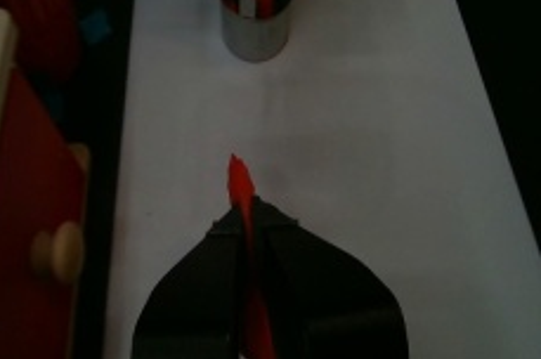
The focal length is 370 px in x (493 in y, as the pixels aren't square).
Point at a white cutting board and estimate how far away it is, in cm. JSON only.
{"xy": [374, 128], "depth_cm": 27.5}
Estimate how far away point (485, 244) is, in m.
0.240
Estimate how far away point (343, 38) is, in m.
0.307
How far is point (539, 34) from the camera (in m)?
0.304
